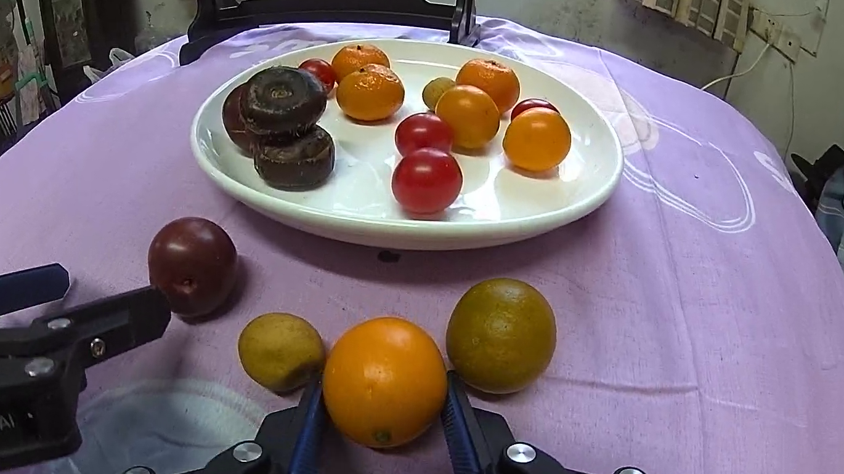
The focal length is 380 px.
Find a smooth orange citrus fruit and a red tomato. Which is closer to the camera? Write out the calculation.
Smooth orange citrus fruit: pixel (385, 370), depth: about 9.9 cm
Red tomato: pixel (426, 181), depth: about 15.3 cm
Depths: 9.9 < 15.3
Closer: smooth orange citrus fruit
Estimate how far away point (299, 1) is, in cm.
36.0
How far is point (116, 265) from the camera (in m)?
0.16
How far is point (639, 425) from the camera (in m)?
0.11
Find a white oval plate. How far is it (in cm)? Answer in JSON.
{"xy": [501, 206], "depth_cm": 17.8}
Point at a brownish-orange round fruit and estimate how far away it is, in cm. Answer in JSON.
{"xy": [371, 92], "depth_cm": 21.2}
